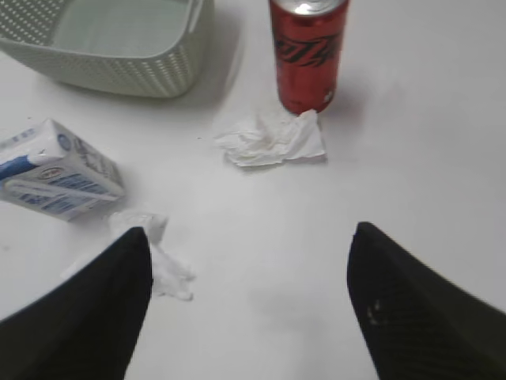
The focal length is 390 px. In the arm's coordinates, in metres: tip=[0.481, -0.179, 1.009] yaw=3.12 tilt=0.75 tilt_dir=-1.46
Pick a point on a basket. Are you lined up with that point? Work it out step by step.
Basket: pixel (111, 73)
Spot straight below the gripper: (278, 285)
Error right in the picture ~ -0.139 m
Error up in the picture ~ 0.179 m
Picture right, in the arm's axes = (cos(yaw), sin(yaw)) = (cos(3.12), sin(3.12)) = (-1.000, 0.022)
Picture up, in the arm's axes = (-sin(yaw), cos(yaw)) = (-0.022, -1.000)
Move = error right * picture right + error up * picture up = -0.139 * (-1.000, 0.022) + 0.179 * (-0.022, -1.000) = (0.135, -0.182) m
Goal = tip + move = (0.481, -0.179) + (0.135, -0.182) = (0.616, -0.361) m
Length of the move = sqrt(0.135**2 + (-0.182)**2) = 0.227 m
Lined up (within 0.02 m)? 0.227 >= 0.02, so no
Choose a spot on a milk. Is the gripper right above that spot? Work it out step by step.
Milk: pixel (55, 169)
Spot straight below the gripper: (278, 285)
Error right in the picture ~ -0.160 m
Error up in the picture ~ 0.082 m
Picture right, in the arm's axes = (cos(yaw), sin(yaw)) = (cos(3.12), sin(3.12)) = (-1.000, 0.022)
Picture up, in the arm's axes = (-sin(yaw), cos(yaw)) = (-0.022, -1.000)
Move = error right * picture right + error up * picture up = -0.160 * (-1.000, 0.022) + 0.082 * (-0.022, -1.000) = (0.158, -0.086) m
Goal = tip + move = (0.481, -0.179) + (0.158, -0.086) = (0.639, -0.265) m
Length of the move = sqrt(0.158**2 + (-0.086)**2) = 0.180 m
Lined up (within 0.02 m)? 0.180 >= 0.02, so no
